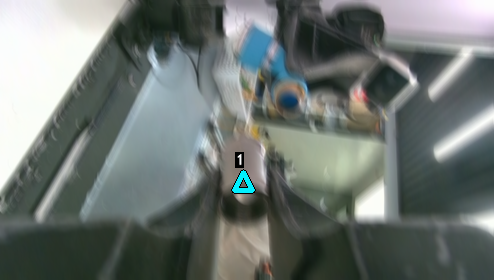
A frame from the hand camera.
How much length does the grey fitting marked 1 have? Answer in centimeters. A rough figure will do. 5
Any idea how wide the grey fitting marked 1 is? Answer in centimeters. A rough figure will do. 2
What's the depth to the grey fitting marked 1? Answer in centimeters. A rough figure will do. 11
